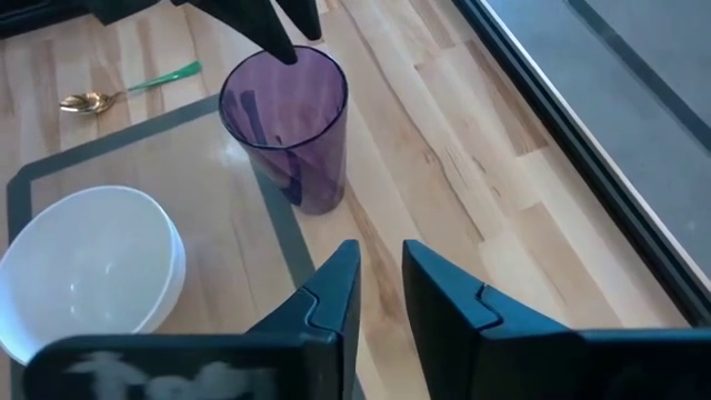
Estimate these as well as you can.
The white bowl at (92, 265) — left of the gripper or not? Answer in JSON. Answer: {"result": true}
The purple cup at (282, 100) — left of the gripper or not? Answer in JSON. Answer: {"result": true}
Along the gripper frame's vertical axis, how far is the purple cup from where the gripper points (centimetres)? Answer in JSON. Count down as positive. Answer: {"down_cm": -2.7}
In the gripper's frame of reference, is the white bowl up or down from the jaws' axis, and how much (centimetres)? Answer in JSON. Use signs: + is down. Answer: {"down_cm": 12.5}
